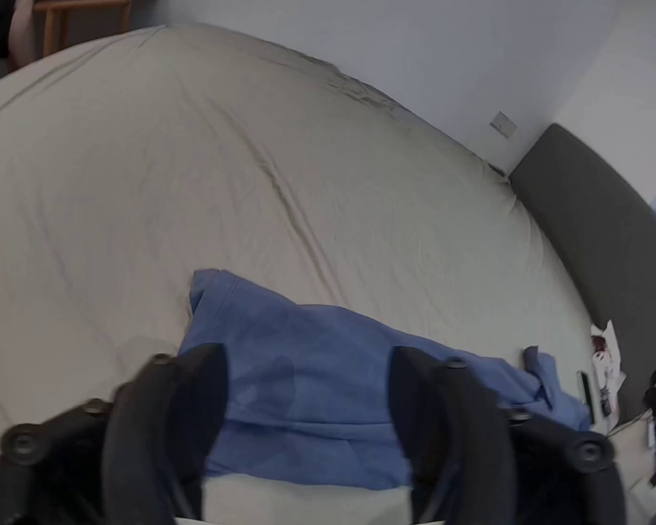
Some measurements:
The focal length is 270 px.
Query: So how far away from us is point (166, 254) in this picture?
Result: 23.1 cm
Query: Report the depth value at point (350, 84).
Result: 97.3 cm
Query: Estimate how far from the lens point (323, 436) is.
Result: 20.3 cm
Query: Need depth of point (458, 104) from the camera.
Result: 115.2 cm
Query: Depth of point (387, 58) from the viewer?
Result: 101.4 cm
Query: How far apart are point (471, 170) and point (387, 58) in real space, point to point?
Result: 66.5 cm
